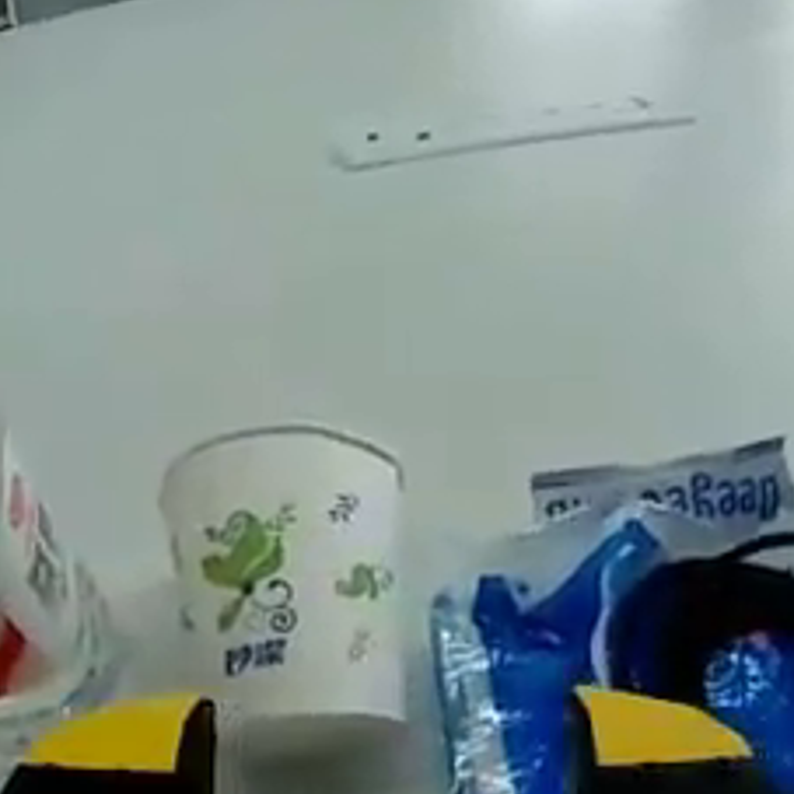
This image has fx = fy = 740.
Would moving the white paper cup a bit to the left, as the camera sees it, bring it sideways closer to the flat cover strip? Answer: no
If the white paper cup and the flat cover strip swapped places, which way would the flat cover strip have to move across the image, left or right? Answer: left
